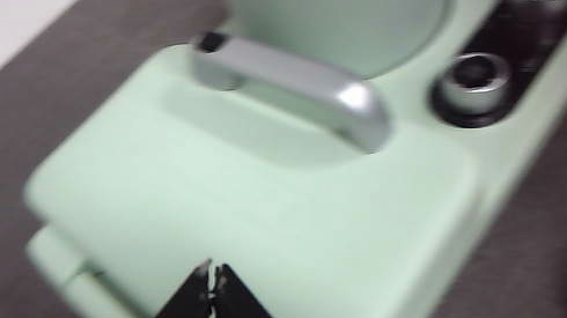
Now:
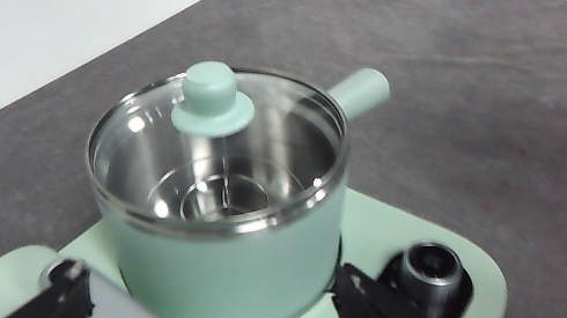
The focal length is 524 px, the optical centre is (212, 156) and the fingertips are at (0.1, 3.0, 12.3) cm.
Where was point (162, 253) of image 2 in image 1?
[287, 11]
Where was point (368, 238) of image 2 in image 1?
out of view
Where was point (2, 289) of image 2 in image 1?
[161, 76]
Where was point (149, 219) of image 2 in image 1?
out of view
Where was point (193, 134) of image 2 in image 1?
out of view
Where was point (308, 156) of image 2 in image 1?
out of view
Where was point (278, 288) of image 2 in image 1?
[392, 28]
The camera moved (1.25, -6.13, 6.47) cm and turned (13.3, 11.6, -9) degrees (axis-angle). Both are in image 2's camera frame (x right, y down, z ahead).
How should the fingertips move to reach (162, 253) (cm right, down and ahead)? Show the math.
In image 1: (287, 11)
Lens distortion: small
Without the rotation = (287, 11) rotated by (-13.3, -11.6, 9) degrees = (191, 142)
Shift in y = 142 - 253 = -111 px
Pixels from centre = 142 - 156 = -14 px
Depth = (focal length · move down - pixels from centre · move ahead) / shift = (524 · (-6.13) - (-14) · 6.47) / (-111) = (-3212.12 - (-90.58)) / (-111) = -3121.54 / (-111) = 28.1 cm
Right of the camera = (x - centre x) · depth / focal length = (162 - 212) · 28.1 / 524 = -2.7 cm
Down from the camera = (y - centre y) · depth / focal length = (253 - 156) · 28.1 / 524 = 5.2 cm
From the fingertips = (right, down, depth) - fingertips = (-2.7, 5.2, 28.1) - (0.1, 3.0, 12.3) = (-2.8, 2.2, 15.8) cm
If I closed now, would that point be between the fingertips? no
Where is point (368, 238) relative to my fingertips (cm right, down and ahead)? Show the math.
In image 1: out of view, so can't triangulate
Estimated depth ≈ 36.2 cm
Right of the camera = (x - centre x) · depth / focal length = (368 - 212) · 36.2 / 524 = 10.8 cm
Down from the camera = (y - centre y) · depth / focal length = (238 - 156) · 36.2 / 524 = 5.7 cm
From the fingertips = (right, down, depth) - fingertips = (10.8, 5.7, 36.2) - (0.1, 3.0, 12.3) = (10.7, 2.7, 23.9) cm
If I closed now, would that point be between the fingertips? no
